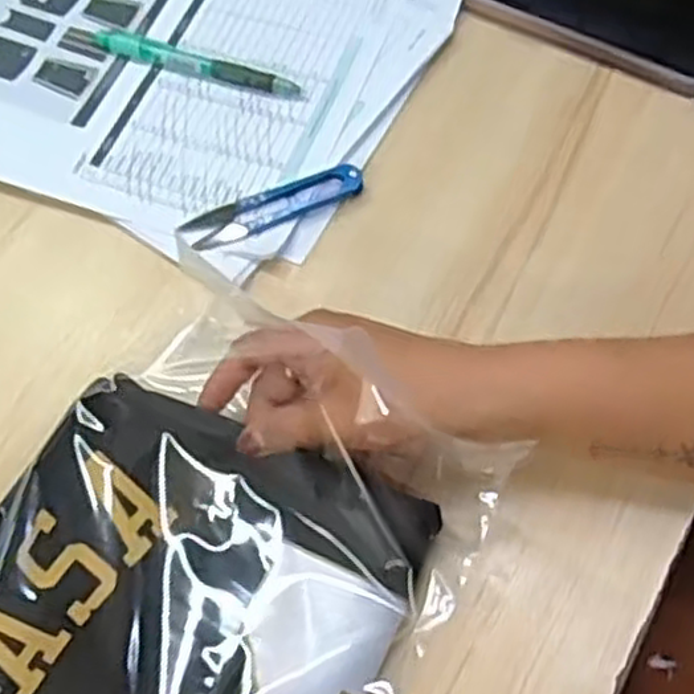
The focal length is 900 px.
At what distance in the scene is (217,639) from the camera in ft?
1.237

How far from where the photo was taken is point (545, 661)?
1.268ft

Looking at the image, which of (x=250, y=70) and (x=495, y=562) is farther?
(x=250, y=70)

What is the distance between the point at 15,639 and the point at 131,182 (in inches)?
10.08

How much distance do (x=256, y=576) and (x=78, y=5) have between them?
399mm

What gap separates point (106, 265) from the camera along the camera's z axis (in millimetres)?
512

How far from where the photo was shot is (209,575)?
390mm

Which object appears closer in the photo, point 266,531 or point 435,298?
point 266,531

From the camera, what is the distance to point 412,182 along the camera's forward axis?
51.2cm

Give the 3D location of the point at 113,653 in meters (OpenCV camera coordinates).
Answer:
(-0.099, 0.130, 0.384)

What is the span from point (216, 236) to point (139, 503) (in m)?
0.160

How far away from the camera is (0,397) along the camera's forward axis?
0.492 m

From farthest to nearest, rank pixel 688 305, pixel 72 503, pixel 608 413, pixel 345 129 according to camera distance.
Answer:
pixel 345 129, pixel 688 305, pixel 72 503, pixel 608 413

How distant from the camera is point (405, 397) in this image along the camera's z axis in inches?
14.69

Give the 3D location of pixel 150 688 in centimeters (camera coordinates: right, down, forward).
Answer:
(-8.0, 14.0, 37.1)

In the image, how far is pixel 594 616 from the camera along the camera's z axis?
1.286 feet

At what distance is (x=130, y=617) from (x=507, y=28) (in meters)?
0.398

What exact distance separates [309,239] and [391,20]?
157 mm

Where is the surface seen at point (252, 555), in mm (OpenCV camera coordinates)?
(-41, 90, 391)

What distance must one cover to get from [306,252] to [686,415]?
223 mm

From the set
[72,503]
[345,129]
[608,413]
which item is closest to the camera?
[608,413]

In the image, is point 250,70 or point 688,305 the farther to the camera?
point 250,70

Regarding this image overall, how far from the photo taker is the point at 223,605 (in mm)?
383
